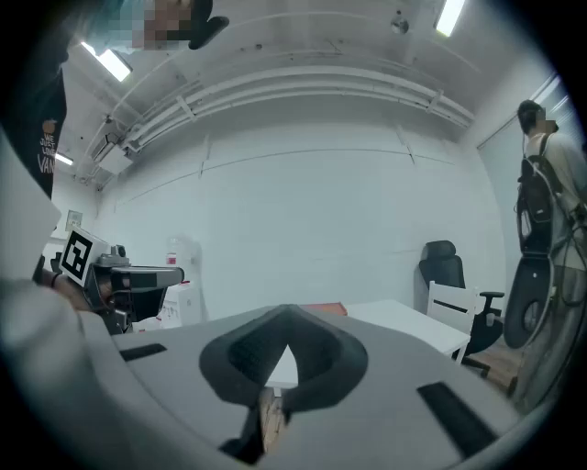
Based on this photo, what's the distance between the surface at x=239, y=167 and the surface at x=379, y=117? Answer: 6.3 ft.
Can you tell how far the surface at x=221, y=147 is from the camera? Answer: 4.9 ft.
quick check: the surface at x=369, y=166 or the surface at x=361, y=287 closer to cam? Answer: The surface at x=361, y=287.
what is distance of the surface at x=348, y=162 to the camera Answer: 4.2 ft.
How much distance separates the camera from the surface at x=239, y=167? Answer: 4.6 ft.
The surface at x=379, y=117 is how far from the camera? Answer: 4.4 ft.
Now find how far the surface at x=221, y=147 is from the surface at x=369, y=166. Answer: 5.8 ft.
